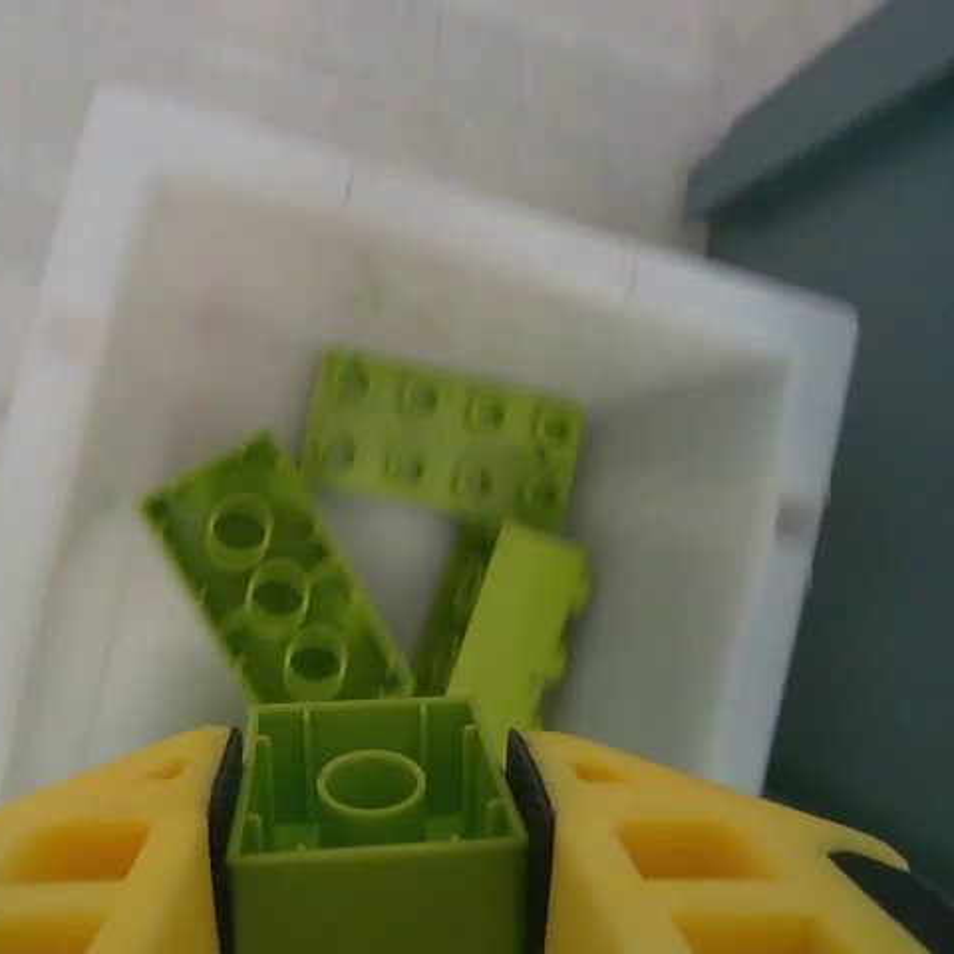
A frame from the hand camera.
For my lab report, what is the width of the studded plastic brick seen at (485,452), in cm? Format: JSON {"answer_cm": 2.9}
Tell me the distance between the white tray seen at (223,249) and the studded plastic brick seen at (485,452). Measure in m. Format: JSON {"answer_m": 0.076}
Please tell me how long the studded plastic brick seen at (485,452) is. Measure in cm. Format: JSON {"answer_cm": 6.0}
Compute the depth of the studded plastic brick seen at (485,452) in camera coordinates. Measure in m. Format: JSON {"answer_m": 0.175}
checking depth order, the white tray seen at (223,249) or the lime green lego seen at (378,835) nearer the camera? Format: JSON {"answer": "lime green lego"}
